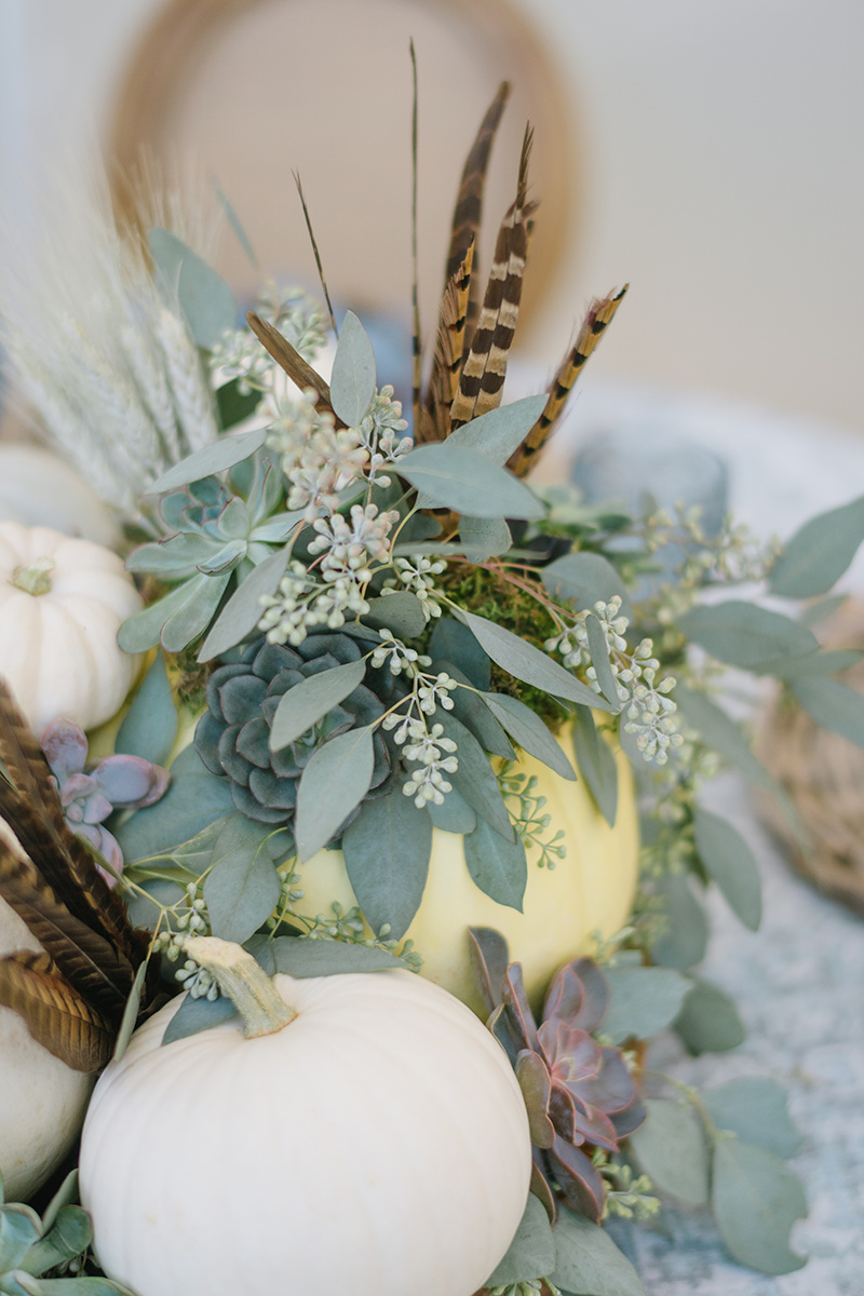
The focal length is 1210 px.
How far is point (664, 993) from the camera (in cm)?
57.0
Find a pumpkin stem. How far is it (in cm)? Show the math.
Location: (242, 984)
Endpoints: (197, 935), (281, 1028)
Apparent size = sqrt((281 - 197)**2 + (1028 - 935)**2) = 125 px
Actual size ~ 4.6 cm
Depth = focal length * actual size / apparent size = 1210 * 4.6 / 125 = 44.5 cm
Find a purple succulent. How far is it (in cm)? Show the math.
Location: (561, 1070)
Endpoints: (499, 933), (597, 1220)
Apparent size = sqrt((597 - 499)**2 + (1220 - 933)**2) = 303 px
Actual size ~ 12.8 cm
Depth = focal length * actual size / apparent size = 1210 * 12.8 / 303 = 51.1 cm
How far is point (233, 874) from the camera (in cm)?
47.5
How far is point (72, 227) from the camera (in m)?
0.635
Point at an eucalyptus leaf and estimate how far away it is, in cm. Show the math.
Location: (528, 662)
Endpoints: (459, 616), (606, 711)
Apparent size = sqrt((606 - 459)**2 + (711 - 616)**2) = 175 px
Actual size ~ 6.5 cm
Depth = focal length * actual size / apparent size = 1210 * 6.5 / 175 = 44.9 cm
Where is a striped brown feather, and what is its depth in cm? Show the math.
Location: (498, 309)
Endpoints: (463, 422), (528, 127)
Apparent size = sqrt((528 - 463)**2 + (422 - 127)**2) = 302 px
Actual size ~ 11.7 cm
Depth = focal length * actual size / apparent size = 1210 * 11.7 / 302 = 46.9 cm
